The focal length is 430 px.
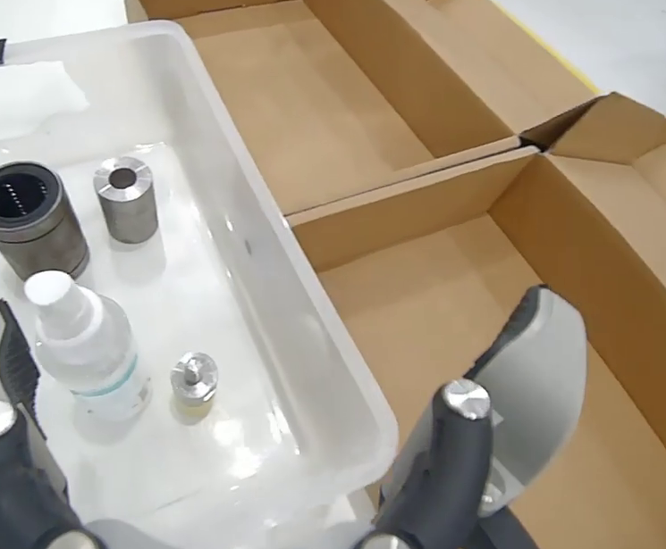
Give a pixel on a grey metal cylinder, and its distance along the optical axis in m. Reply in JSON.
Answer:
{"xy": [129, 198], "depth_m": 0.250}

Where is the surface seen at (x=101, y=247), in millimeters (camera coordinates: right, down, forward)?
(-168, -19, 282)

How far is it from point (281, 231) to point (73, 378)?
0.374 ft

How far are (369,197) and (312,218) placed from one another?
1.66 inches

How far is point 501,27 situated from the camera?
1.863ft

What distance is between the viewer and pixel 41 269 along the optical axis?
0.235 m

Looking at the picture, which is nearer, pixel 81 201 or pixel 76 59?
pixel 76 59

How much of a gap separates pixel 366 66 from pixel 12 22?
36.8cm

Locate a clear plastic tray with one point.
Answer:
[260, 195]

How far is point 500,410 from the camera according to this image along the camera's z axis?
0.093m

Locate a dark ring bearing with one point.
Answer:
[24,217]

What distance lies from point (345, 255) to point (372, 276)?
0.090 ft

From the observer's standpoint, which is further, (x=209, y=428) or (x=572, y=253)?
(x=572, y=253)

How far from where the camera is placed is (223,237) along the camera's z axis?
302 millimetres

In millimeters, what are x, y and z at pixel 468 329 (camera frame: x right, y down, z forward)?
(93, 40, 324)

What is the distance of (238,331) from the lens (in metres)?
0.281

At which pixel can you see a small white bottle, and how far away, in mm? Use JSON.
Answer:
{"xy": [86, 344], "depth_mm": 148}

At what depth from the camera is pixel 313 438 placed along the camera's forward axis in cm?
25.3

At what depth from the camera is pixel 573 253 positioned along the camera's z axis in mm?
337

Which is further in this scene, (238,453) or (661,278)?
(661,278)

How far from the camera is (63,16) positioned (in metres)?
0.396
